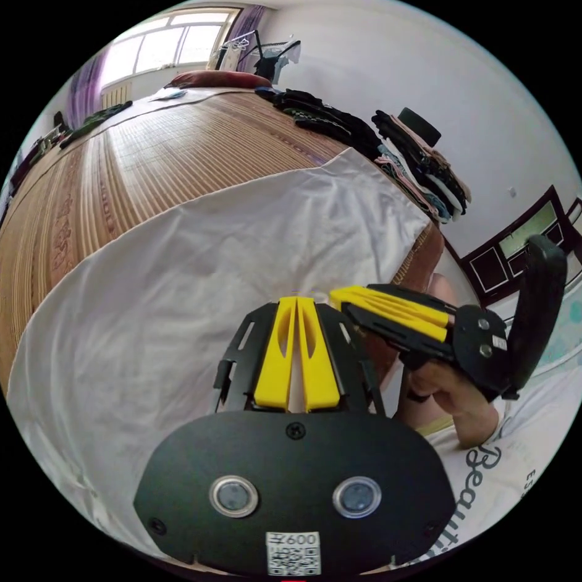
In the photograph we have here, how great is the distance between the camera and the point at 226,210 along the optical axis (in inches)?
10.35

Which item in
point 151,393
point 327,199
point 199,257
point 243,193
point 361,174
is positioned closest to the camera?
point 151,393

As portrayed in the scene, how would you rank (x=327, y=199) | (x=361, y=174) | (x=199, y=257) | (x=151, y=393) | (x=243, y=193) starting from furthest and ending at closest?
1. (x=361, y=174)
2. (x=327, y=199)
3. (x=243, y=193)
4. (x=199, y=257)
5. (x=151, y=393)

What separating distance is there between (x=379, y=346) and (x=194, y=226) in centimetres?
36.9

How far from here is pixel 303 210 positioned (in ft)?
1.085

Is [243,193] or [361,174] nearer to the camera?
[243,193]

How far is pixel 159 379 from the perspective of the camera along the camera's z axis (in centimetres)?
14.2

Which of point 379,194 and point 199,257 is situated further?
point 379,194

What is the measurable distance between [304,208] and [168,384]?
14.39 inches

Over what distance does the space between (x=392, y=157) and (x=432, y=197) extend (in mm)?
304

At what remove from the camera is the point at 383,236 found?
0.397 meters

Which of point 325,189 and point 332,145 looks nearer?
point 325,189

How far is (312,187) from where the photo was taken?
1.229 feet

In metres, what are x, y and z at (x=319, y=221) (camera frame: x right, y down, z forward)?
(0.057, -0.140, 0.334)

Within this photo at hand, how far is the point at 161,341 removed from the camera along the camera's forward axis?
0.161 metres

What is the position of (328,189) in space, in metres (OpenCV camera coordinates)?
(0.095, -0.259, 0.395)

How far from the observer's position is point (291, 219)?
1.011ft

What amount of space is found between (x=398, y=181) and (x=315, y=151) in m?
0.468

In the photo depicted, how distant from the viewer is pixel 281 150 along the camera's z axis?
1.531ft

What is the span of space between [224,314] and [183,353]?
0.222ft

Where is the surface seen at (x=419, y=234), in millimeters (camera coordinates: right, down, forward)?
(429, -194, 471)

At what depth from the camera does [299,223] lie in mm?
311

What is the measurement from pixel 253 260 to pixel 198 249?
80mm
